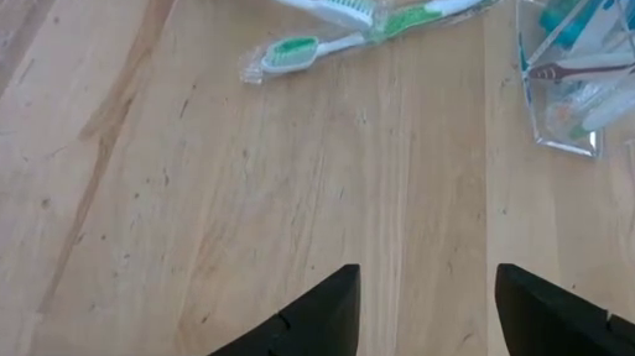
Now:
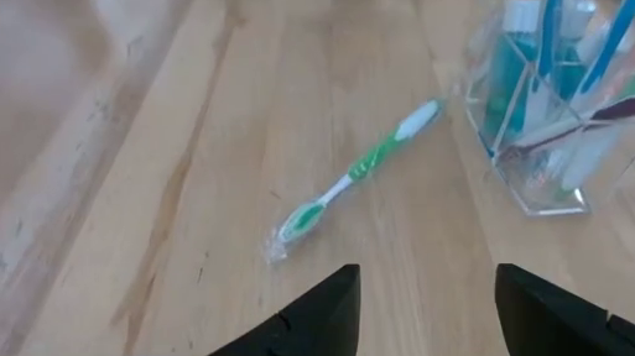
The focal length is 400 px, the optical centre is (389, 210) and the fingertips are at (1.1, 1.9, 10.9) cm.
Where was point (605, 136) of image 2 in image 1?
out of view
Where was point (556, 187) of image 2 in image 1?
[576, 123]
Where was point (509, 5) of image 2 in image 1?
out of view
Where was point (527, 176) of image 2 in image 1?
[552, 101]
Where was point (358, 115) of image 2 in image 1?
out of view
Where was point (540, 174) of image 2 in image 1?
[565, 104]
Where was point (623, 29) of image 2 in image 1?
out of view
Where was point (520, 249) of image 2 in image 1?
[516, 172]
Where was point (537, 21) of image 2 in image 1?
out of view
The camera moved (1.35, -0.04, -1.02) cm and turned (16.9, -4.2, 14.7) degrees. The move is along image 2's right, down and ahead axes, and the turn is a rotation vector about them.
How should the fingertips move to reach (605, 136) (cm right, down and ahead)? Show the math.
Match in image 1: out of view, so can't triangulate
Depth: about 22.1 cm
Right of the camera: about 12.1 cm
Down from the camera: about -4.1 cm
Offset = (right, down, depth) - fingertips = (12.1, -4.1, 22.1) - (1.1, 1.9, 10.9) = (11.0, -6.0, 11.2) cm
Would the fingertips close on that exact spot? no
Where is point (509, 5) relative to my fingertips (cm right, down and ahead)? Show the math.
Match in image 1: out of view, so can't triangulate
Depth: about 26.1 cm
Right of the camera = (x - centre x) * depth / focal length = (509 - 389) * 26.1 / 400 = 7.8 cm
Down from the camera = (y - centre y) * depth / focal length = (5 - 210) * 26.1 / 400 = -13.4 cm
Offset = (right, down, depth) - fingertips = (7.8, -13.4, 26.1) - (1.1, 1.9, 10.9) = (6.7, -15.3, 15.2) cm
Would the fingertips close on that exact spot? no
